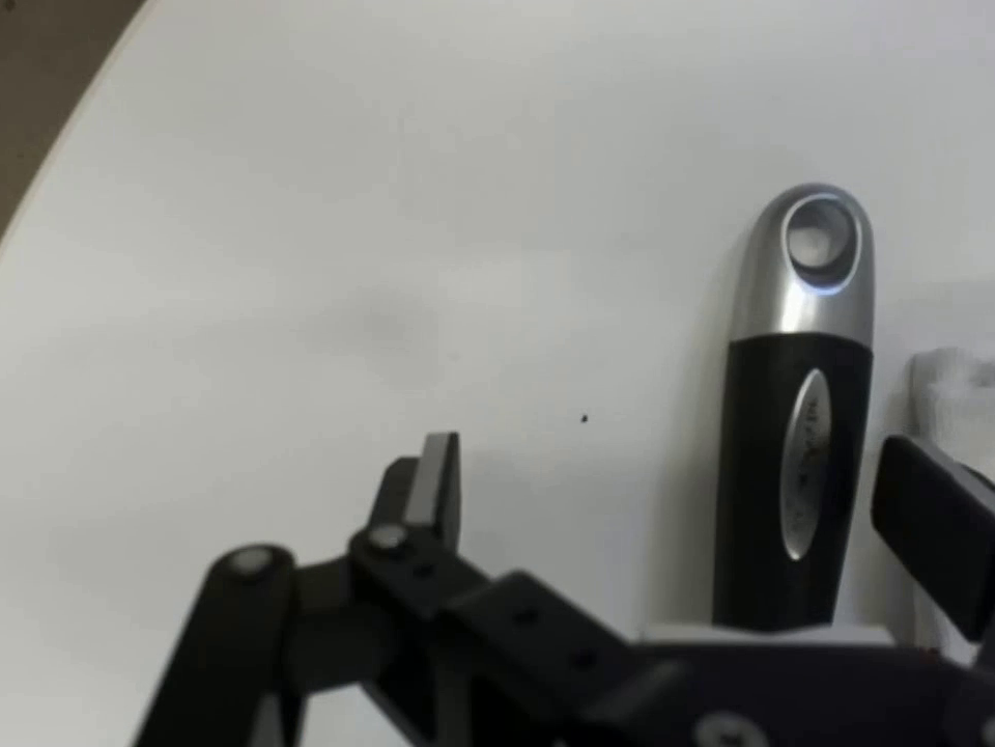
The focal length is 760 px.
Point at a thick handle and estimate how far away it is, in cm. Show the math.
Location: (791, 406)
Opposite edges: (719, 476), (856, 487)
Apparent span = sqrt((856 - 719)^2 + (487 - 476)^2) = 137 px
Actual span: about 2.9 cm
Distance = focal length * actual span / apparent span = 760 * 2.9 / 137 = 16.1 cm
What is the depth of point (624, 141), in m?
0.183
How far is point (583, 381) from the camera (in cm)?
19.1
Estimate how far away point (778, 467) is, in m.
0.164
